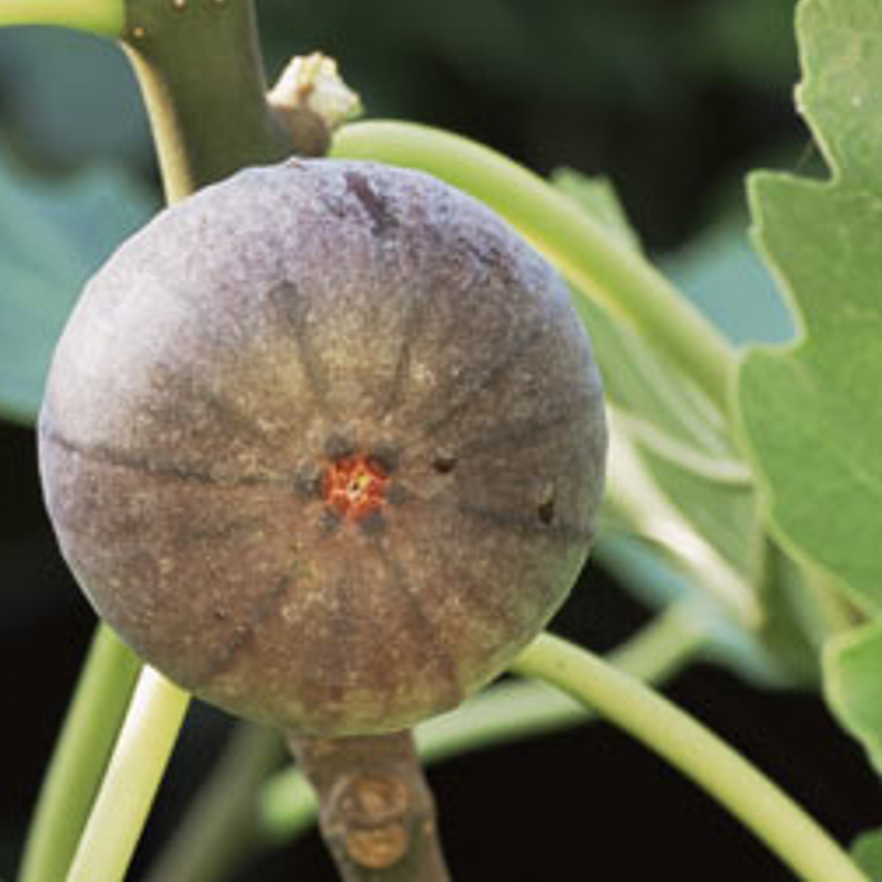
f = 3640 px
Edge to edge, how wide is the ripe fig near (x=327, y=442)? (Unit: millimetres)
48 millimetres wide.
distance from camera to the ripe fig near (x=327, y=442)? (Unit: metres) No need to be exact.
0.30 metres from the camera.
